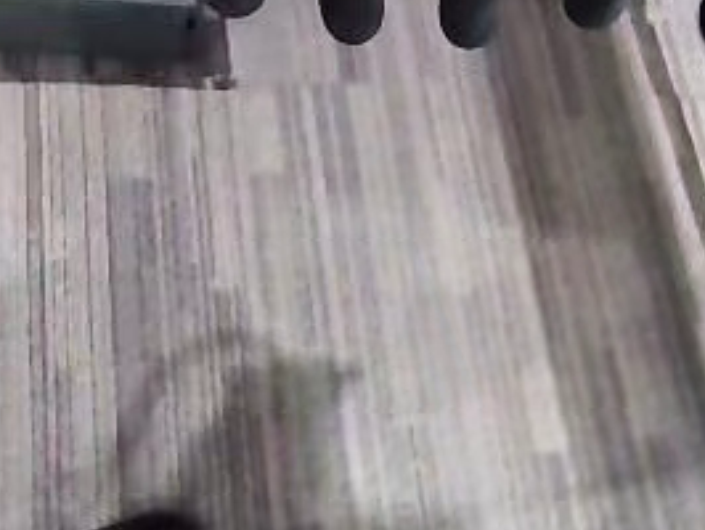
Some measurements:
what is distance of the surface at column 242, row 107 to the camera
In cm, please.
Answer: 67.5 cm
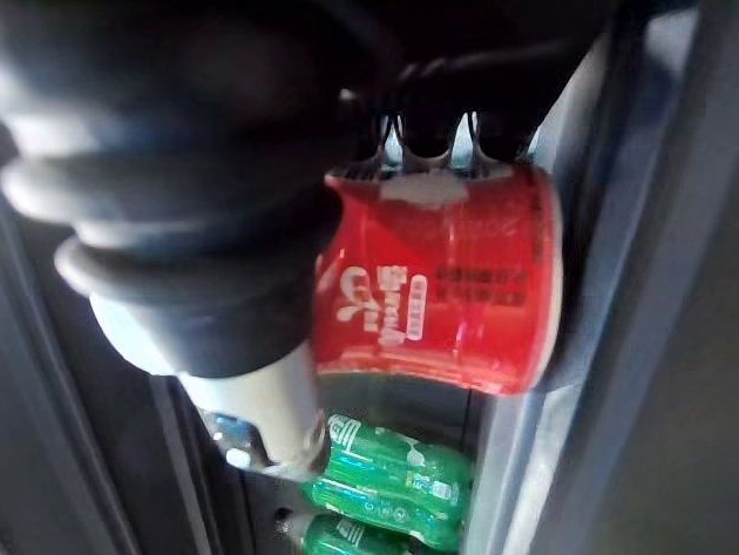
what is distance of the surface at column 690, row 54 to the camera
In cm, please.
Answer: 7.2 cm
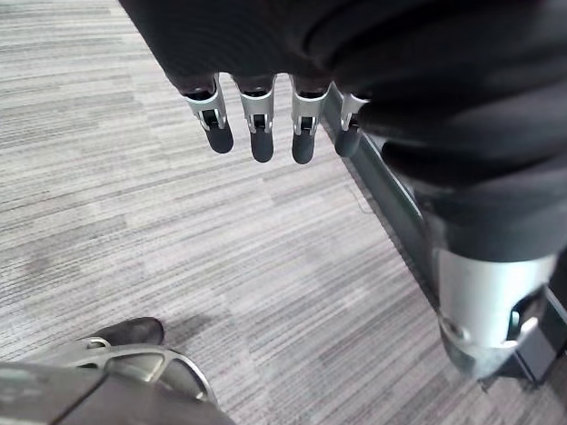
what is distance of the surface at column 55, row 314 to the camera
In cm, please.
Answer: 49.0 cm
